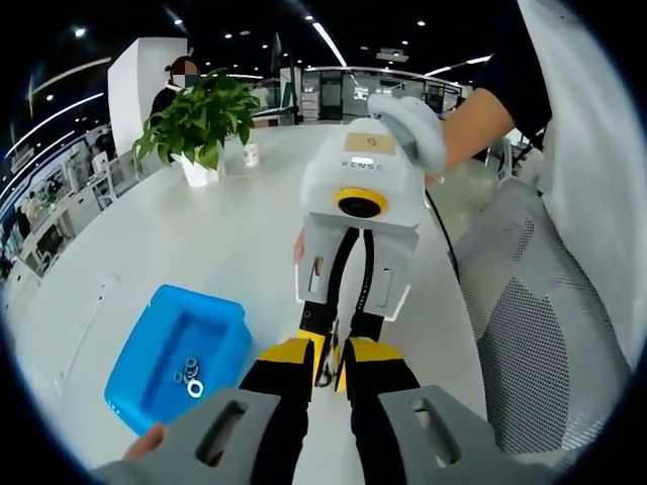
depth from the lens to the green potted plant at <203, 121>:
0.359 meters
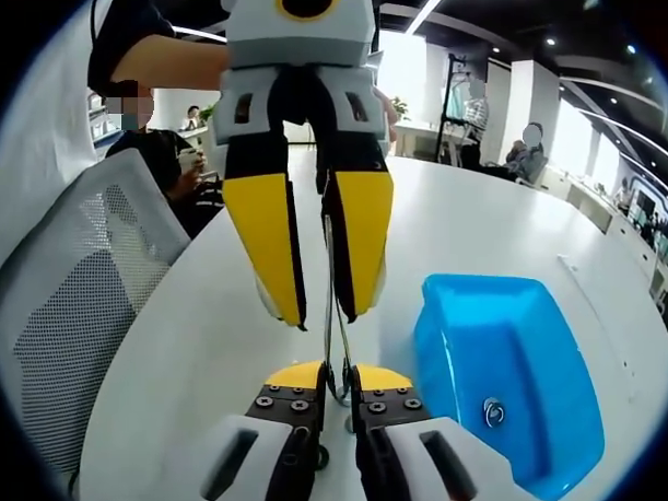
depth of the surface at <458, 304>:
0.149 meters
